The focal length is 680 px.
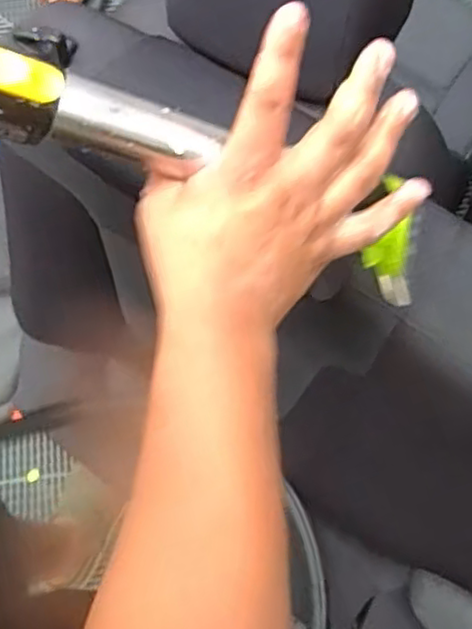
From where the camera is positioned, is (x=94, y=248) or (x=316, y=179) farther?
(x=94, y=248)

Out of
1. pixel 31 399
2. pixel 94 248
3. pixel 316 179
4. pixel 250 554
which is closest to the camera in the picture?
pixel 250 554

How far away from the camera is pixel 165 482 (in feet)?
1.149

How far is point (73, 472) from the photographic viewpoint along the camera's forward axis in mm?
1391

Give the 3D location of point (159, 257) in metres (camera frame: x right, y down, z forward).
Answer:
(-0.041, -0.032, 0.374)

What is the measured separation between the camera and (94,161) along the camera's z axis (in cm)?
64.6

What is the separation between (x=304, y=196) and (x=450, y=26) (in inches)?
41.16

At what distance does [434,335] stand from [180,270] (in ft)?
0.978

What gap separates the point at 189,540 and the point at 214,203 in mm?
168

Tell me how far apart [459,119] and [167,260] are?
3.434ft

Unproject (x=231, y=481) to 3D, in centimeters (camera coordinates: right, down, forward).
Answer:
(-0.1, 8.2, 34.5)

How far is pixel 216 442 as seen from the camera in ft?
1.160

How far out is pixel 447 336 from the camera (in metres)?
0.580

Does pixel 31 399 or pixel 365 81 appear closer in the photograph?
pixel 365 81

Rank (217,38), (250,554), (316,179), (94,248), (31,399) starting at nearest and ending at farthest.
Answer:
(250,554) → (316,179) → (217,38) → (94,248) → (31,399)

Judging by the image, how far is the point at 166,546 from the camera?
335 mm

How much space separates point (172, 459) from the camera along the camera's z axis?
354 mm

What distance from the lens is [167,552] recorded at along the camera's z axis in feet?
1.094

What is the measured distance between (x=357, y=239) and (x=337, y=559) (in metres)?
0.938

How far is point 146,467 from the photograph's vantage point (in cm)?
35.5

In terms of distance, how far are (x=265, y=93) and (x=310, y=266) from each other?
10.3 cm

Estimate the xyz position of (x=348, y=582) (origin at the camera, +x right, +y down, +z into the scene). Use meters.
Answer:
(0.193, 0.451, 1.183)

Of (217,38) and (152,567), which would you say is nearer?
(152,567)
